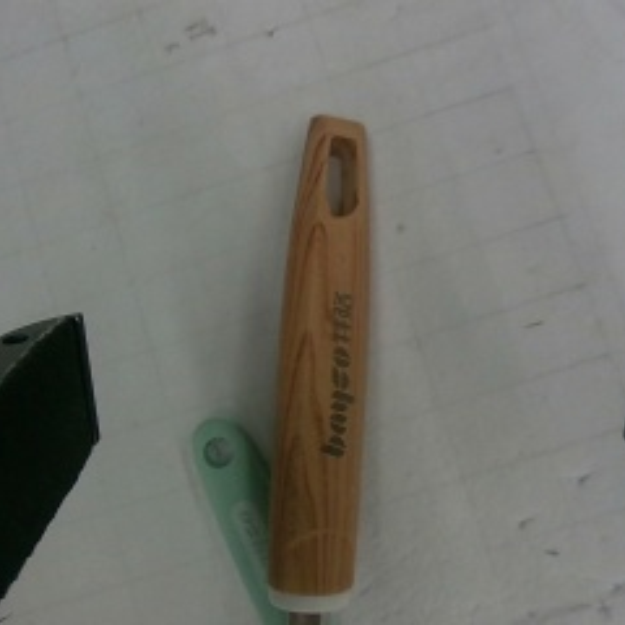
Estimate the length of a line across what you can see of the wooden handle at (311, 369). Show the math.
True size ≈ 2.1 cm
Edges: (280, 368), (365, 372)
Size in the image = √((365 − 280)² + (372 − 368)²) = 85 px
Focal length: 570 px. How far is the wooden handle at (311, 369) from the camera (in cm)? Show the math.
Depth = focal length × true size / size in the image = 570 × 2.1 / 85 = 14.1 cm
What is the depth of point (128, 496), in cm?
15.2
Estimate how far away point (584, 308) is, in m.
0.148
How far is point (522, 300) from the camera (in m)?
0.149
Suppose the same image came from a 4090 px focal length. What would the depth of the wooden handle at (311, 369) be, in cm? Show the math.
Depth = focal length × true size / size in the image = 4090 × 2.1 / 85 = 101.0 cm
